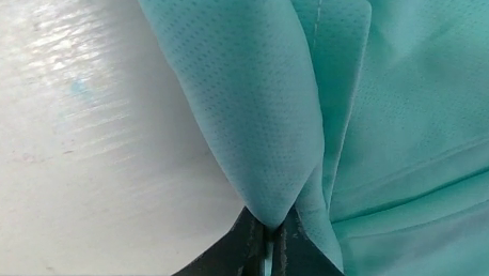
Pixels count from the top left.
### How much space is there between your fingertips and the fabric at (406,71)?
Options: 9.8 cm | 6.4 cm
6.4 cm

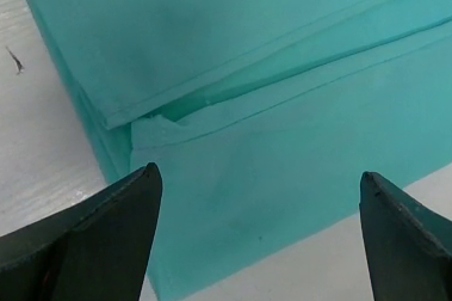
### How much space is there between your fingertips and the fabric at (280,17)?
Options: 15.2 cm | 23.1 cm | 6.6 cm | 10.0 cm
15.2 cm

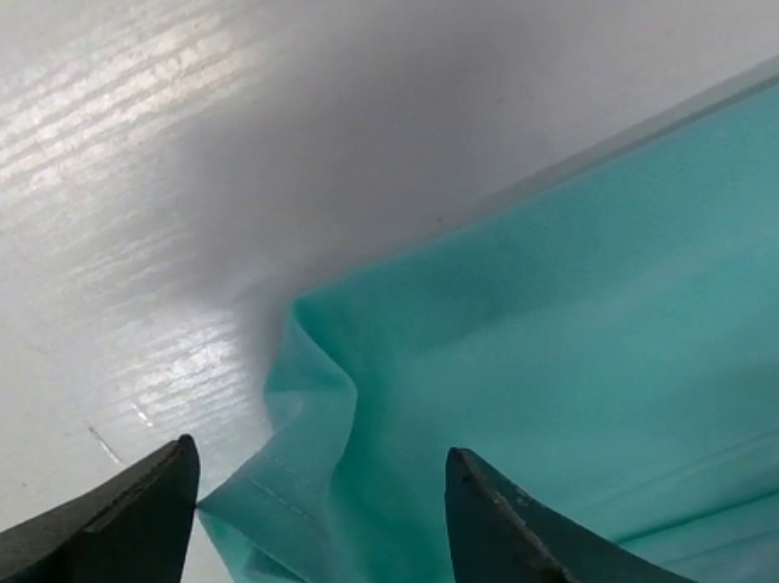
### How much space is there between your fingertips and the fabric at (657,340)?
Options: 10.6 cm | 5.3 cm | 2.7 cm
10.6 cm

